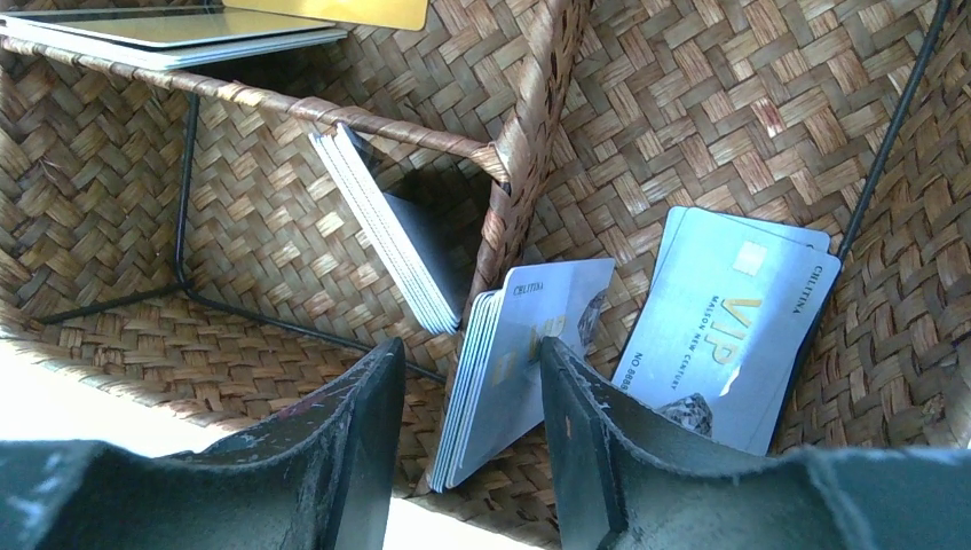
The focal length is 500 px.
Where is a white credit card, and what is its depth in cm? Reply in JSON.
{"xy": [743, 281], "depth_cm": 17.8}
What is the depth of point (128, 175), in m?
0.189
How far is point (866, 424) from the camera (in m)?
0.126
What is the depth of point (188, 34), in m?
0.145
